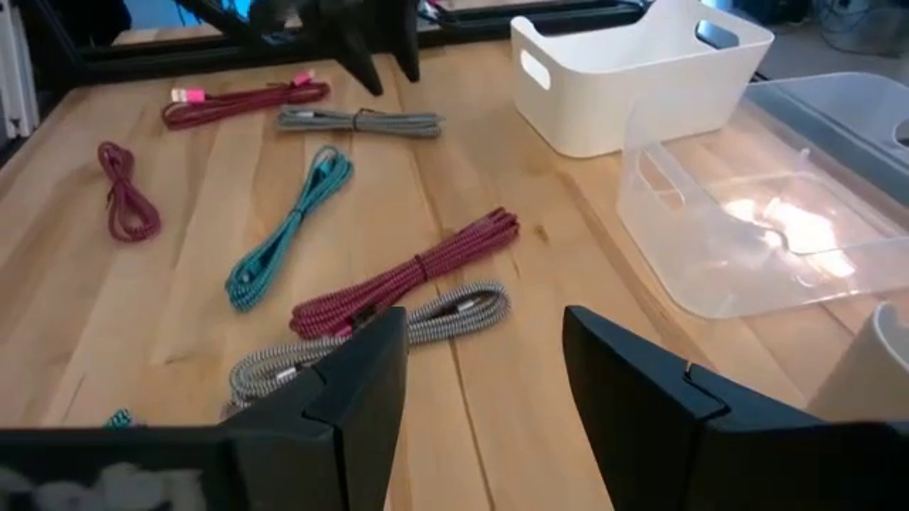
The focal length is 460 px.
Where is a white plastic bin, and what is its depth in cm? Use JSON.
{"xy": [585, 71], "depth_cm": 34.1}
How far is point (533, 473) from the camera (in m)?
0.218
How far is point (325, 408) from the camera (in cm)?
6.2
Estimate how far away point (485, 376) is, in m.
0.253
